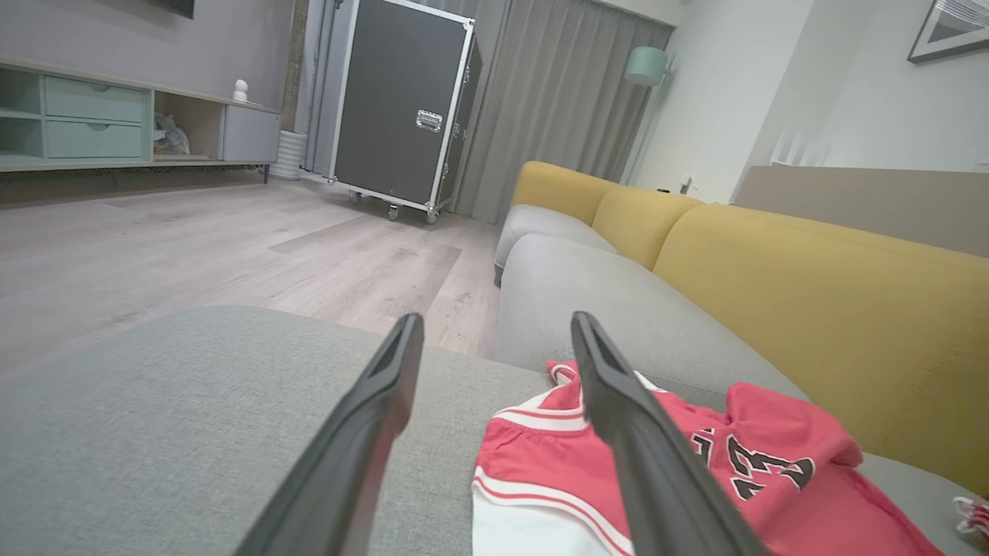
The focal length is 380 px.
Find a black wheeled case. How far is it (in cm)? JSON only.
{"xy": [402, 108], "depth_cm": 233.9}
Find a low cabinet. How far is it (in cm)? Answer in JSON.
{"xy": [116, 123], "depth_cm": 144.8}
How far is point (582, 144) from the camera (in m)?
3.421
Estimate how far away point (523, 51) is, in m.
3.199
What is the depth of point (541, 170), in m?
2.745
